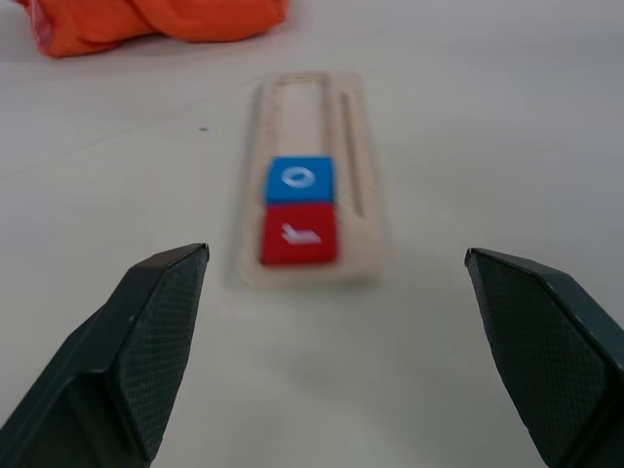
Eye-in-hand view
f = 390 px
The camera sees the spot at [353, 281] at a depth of 156 mm.
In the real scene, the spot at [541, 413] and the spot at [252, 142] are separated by 195 mm, point to point.
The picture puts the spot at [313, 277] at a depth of 157 mm.
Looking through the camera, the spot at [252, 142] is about 226 mm away.
